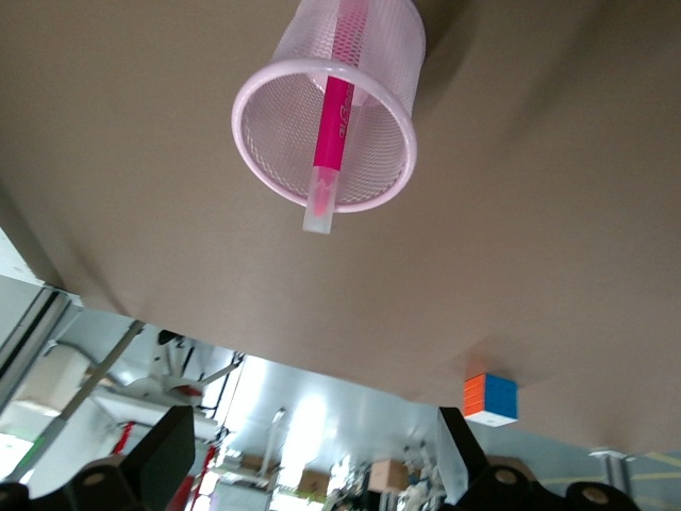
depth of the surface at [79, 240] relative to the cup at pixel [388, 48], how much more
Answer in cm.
33.5cm
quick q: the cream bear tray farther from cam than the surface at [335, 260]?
I can't tell, because I don't see any cream bear tray.
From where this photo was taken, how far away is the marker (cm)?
21.0cm
